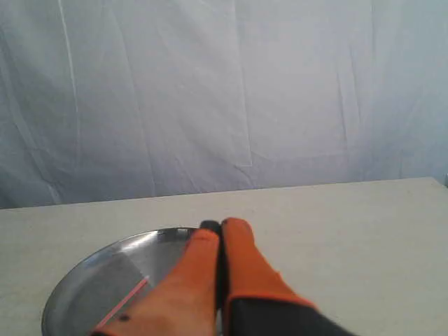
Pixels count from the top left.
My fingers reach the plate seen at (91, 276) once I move 18.3 centimetres to the left, 26.2 centimetres down and 30.2 centimetres forward.
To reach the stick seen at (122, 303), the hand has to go left.
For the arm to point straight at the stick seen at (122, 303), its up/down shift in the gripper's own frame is 25.7 centimetres down.
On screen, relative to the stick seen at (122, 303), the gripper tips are higher.
